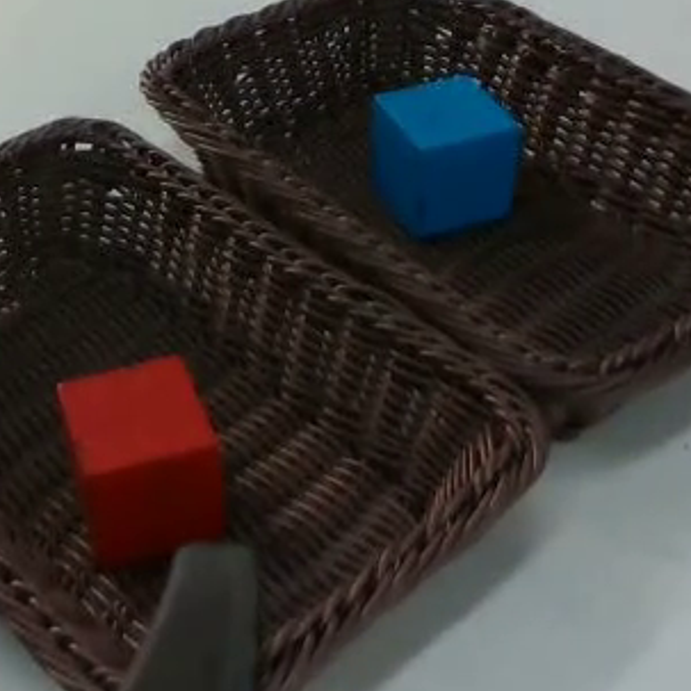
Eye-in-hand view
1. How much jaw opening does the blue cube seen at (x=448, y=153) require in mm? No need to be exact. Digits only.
70
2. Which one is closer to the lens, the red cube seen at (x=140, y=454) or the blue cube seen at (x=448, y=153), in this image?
red cube
